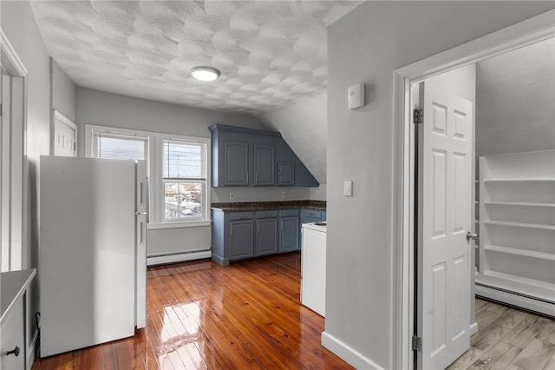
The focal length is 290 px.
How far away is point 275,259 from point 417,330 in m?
3.33

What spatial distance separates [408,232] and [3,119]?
8.81ft

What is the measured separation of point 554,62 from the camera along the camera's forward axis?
222 centimetres

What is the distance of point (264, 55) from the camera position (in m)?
2.91

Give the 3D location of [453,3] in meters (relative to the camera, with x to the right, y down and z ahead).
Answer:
(0.90, -0.92, 1.48)

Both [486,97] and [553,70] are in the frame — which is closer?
[553,70]

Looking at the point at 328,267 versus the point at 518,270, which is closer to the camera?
the point at 328,267

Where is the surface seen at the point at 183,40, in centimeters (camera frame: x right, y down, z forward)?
(-84, -129, 261)

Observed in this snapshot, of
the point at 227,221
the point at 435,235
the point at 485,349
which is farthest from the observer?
the point at 227,221

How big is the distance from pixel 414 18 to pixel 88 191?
2.62 meters

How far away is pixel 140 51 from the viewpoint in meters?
2.84

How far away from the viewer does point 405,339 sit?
5.95 ft

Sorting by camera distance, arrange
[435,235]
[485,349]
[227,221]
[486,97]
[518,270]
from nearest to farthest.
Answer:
[435,235] < [485,349] < [486,97] < [518,270] < [227,221]

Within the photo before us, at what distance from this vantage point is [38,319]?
232cm

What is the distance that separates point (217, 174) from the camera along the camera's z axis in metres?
4.82

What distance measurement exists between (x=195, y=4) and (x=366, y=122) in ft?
4.88

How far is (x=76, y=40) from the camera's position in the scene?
2.62 metres

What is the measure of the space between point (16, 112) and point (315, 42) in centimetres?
234

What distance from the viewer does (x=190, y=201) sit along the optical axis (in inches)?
193

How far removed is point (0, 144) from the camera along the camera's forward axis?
1880 mm

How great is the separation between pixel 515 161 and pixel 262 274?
11.3 feet

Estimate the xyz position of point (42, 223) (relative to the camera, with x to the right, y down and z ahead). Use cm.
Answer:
(-179, 29, 222)

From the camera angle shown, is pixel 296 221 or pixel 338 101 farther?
pixel 296 221
